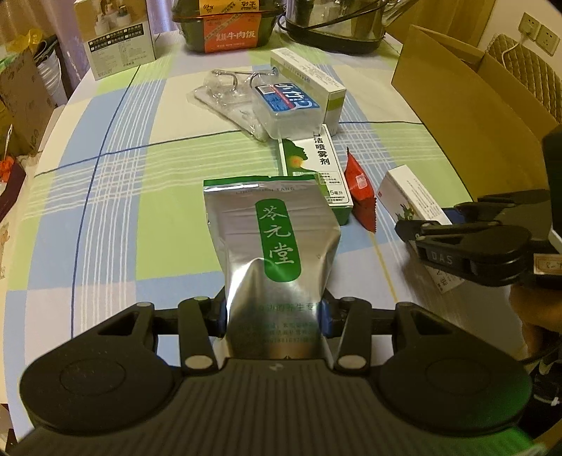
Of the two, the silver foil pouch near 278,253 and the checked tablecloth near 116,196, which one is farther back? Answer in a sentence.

The checked tablecloth is deeper.

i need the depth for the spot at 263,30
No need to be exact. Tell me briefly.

Approximately 389 mm.

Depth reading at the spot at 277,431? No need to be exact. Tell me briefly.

Looks like 39 mm.

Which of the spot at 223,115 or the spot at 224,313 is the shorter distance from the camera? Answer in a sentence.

The spot at 224,313 is in front.

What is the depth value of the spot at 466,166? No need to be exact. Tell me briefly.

Depth: 266 mm.

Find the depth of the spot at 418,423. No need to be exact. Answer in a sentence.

I'd estimate 36 mm.

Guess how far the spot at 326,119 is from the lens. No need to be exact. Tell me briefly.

Estimated at 270 mm.

